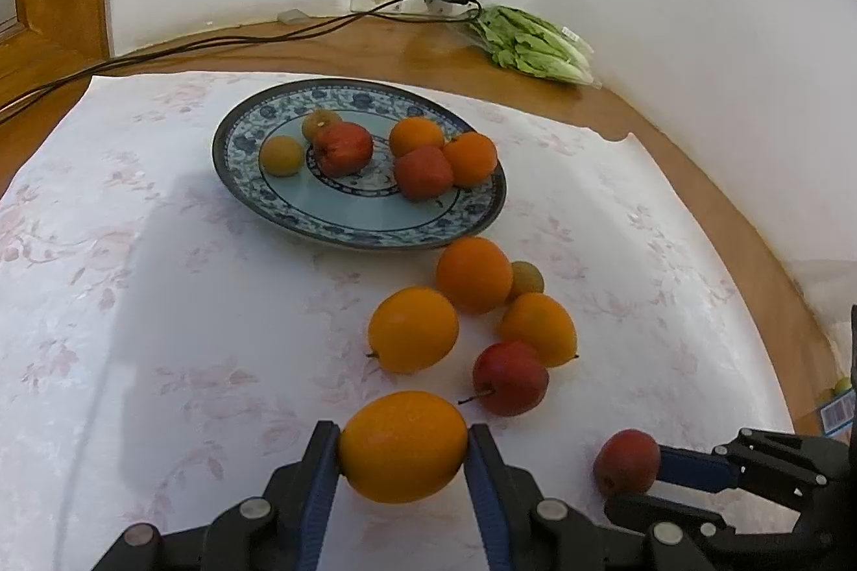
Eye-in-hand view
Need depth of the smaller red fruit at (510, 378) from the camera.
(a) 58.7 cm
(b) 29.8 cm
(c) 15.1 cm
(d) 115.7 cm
c
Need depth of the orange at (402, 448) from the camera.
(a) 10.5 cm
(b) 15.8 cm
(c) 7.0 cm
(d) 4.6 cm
a
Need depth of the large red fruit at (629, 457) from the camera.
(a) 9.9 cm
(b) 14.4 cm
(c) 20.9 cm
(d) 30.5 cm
b
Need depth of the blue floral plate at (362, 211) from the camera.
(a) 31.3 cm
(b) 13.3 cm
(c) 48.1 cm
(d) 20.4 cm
d
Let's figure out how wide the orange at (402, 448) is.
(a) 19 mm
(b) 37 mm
b
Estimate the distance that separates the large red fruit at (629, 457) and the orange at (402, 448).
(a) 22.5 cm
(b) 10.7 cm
b
